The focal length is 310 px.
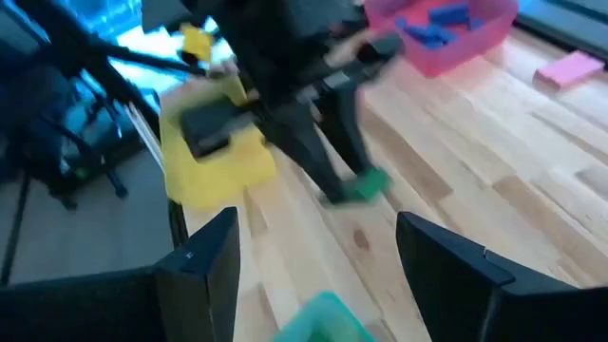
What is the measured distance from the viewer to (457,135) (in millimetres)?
497

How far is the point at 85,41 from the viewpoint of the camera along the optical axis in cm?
51.1

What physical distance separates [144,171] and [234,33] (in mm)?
2081

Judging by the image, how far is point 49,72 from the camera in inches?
66.70

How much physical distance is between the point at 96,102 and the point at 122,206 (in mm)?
980

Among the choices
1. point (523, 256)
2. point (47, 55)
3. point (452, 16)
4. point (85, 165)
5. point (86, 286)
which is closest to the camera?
point (86, 286)

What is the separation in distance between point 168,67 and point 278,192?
1.126ft

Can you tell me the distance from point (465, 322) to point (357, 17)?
2.538ft

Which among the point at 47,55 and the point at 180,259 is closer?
the point at 180,259

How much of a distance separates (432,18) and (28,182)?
296.2 cm

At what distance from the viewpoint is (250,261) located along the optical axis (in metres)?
0.475

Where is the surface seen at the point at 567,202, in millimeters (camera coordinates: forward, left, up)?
(395, -332, -40)

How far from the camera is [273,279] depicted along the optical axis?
1.470ft

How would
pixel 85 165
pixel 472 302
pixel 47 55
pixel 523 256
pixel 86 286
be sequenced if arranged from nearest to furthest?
pixel 86 286
pixel 472 302
pixel 523 256
pixel 85 165
pixel 47 55

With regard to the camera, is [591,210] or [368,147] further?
[368,147]

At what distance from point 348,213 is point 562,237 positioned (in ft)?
0.889

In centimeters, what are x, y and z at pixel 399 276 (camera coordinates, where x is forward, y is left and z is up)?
(40.3, -11.7, -13.7)

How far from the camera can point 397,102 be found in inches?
22.52

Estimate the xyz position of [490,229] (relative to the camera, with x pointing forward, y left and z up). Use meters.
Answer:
(0.403, -0.237, -0.076)

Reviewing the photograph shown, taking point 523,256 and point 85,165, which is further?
point 85,165

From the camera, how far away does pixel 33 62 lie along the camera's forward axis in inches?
72.30

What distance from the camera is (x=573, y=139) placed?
440 millimetres

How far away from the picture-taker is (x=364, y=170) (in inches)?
8.97
